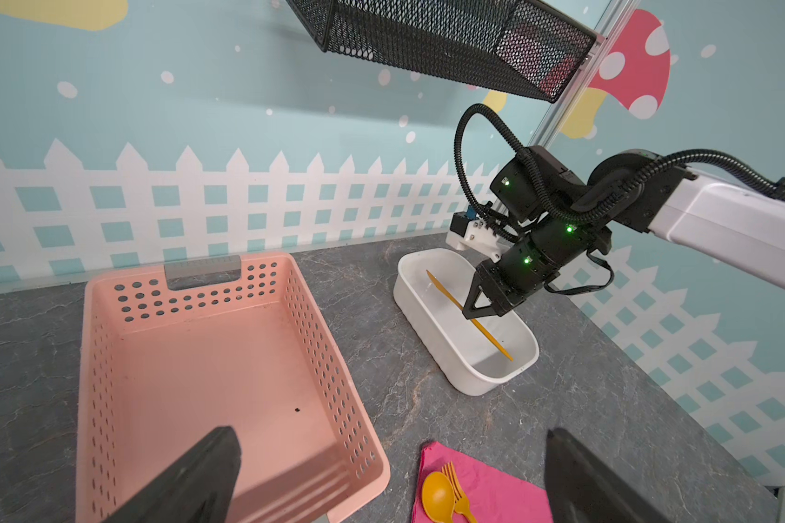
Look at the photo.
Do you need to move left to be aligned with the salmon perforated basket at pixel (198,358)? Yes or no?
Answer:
yes
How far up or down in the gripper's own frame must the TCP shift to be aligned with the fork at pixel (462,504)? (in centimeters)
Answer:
down 29.7 cm
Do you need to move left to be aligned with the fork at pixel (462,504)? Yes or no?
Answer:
no
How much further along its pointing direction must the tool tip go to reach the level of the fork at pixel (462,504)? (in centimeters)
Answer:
14.3 cm
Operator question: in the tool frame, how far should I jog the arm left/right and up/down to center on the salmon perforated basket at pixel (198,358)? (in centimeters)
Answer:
left 22.6 cm, then down 17.1 cm
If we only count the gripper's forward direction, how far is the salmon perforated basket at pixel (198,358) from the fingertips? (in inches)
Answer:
9.1 in
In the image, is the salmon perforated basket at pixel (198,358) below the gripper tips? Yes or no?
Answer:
no
